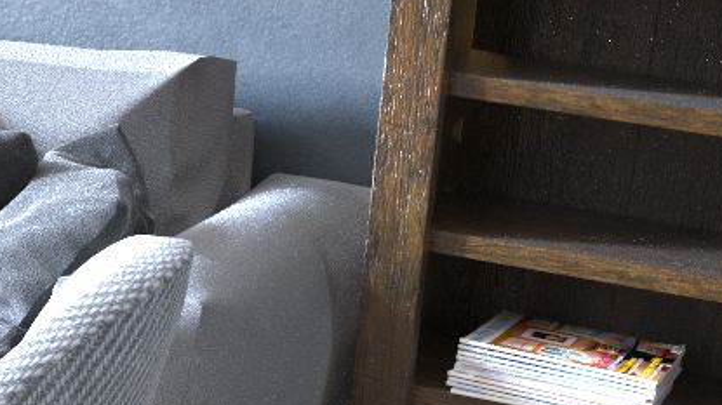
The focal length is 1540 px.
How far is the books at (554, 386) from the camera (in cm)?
238.8
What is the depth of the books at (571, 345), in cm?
238.0
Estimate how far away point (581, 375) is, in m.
2.38
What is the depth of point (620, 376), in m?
2.38
